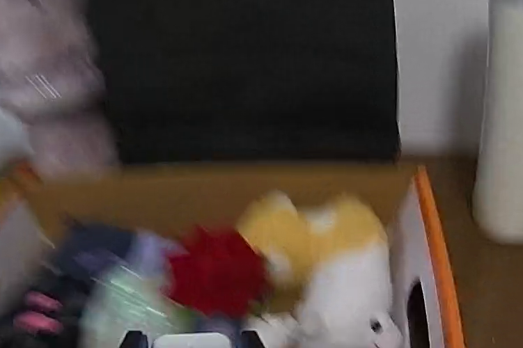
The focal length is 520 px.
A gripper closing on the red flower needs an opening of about six centimetres.
